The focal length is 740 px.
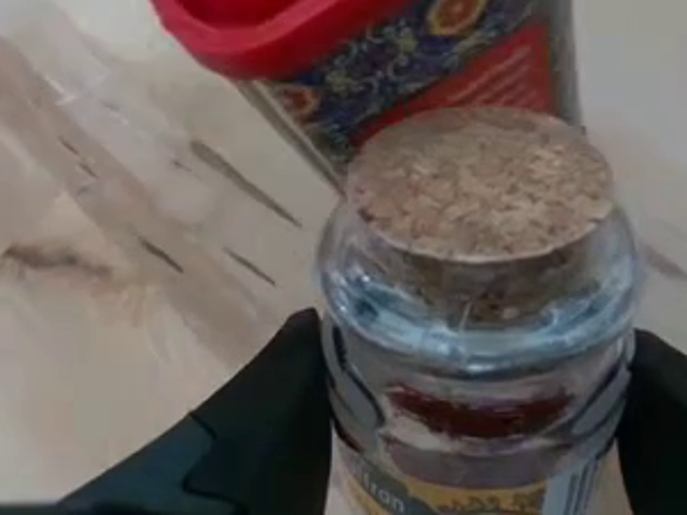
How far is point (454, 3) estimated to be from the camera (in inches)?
3.12

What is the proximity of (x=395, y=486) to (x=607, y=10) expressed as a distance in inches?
4.25

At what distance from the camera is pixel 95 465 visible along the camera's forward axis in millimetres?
158

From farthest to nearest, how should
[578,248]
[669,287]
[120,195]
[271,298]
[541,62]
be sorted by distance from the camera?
[120,195] > [271,298] > [669,287] > [541,62] > [578,248]

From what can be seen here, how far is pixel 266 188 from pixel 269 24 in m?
0.088

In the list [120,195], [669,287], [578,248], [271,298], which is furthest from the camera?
[120,195]

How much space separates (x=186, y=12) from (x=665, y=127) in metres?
0.098

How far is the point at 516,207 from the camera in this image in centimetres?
7.8

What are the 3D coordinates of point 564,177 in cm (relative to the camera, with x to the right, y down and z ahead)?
(2.4, -0.9, 8.0)

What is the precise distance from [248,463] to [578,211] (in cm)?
4.1

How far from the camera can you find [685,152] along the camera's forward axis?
13.5 cm

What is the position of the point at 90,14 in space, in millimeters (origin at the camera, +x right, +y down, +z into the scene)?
(-65, -63, 196)

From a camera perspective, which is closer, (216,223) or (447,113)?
(447,113)

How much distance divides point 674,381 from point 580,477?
1.8 cm

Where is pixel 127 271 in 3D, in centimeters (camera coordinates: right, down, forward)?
(-4.7, 0.3, 16.9)

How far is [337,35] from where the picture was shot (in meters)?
0.076

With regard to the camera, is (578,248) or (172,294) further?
(172,294)

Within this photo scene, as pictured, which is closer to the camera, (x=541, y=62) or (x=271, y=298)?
(x=541, y=62)

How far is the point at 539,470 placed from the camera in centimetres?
8.7

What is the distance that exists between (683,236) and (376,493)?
0.075 meters

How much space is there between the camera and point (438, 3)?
7.8 centimetres

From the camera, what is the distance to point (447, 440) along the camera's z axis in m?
0.084

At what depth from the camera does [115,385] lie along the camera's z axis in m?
0.161
